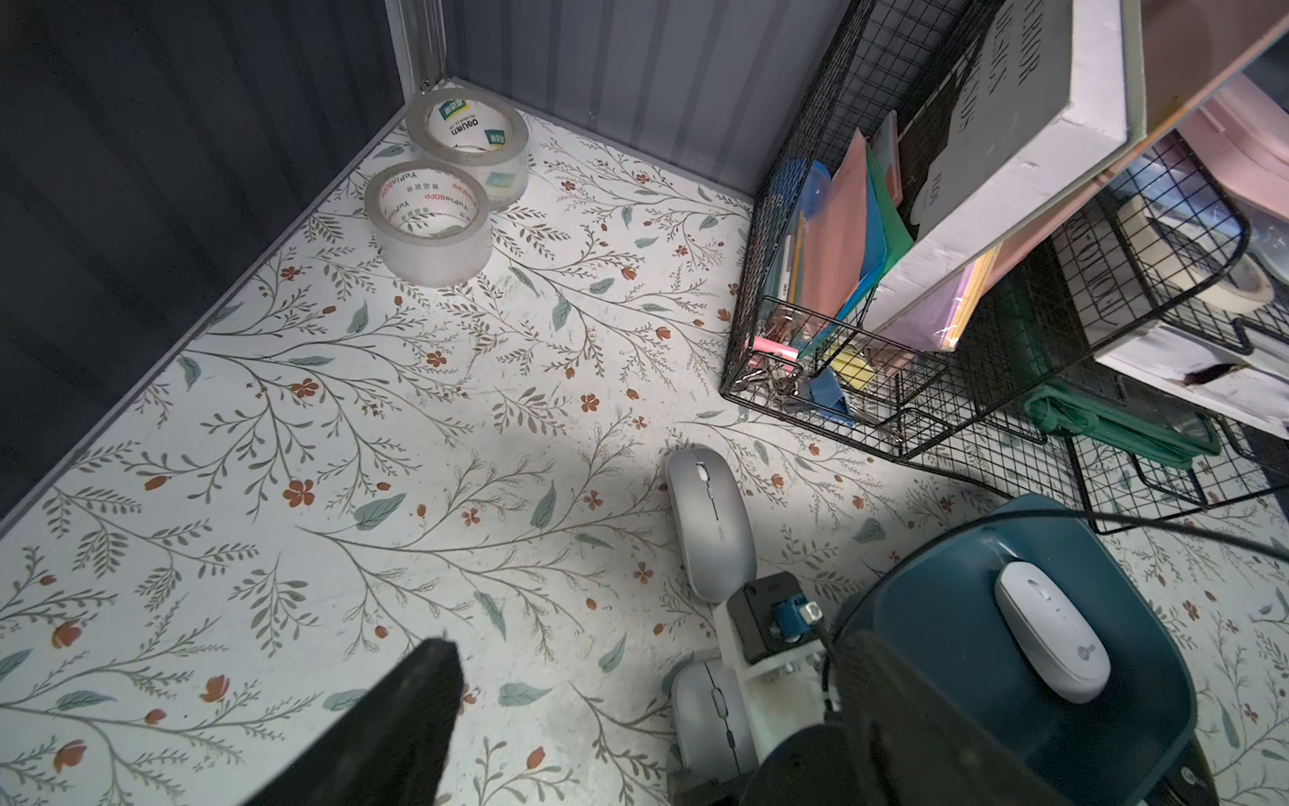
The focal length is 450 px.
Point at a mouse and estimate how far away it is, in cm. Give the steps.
Pixel: (713, 527)
Endpoints: (677, 531), (748, 516)
Size in the image = sqrt((748 - 677)^2 + (531 - 516)^2) = 73 px
Physical size: about 5.6 cm
Depth = focal length * physical size / size in the image = 450 * 5.6 / 73 = 34.5 cm
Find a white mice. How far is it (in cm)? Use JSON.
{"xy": [1054, 633], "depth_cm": 35.3}
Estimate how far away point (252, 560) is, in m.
0.276
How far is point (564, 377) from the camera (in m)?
0.388
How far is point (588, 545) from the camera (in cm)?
32.8
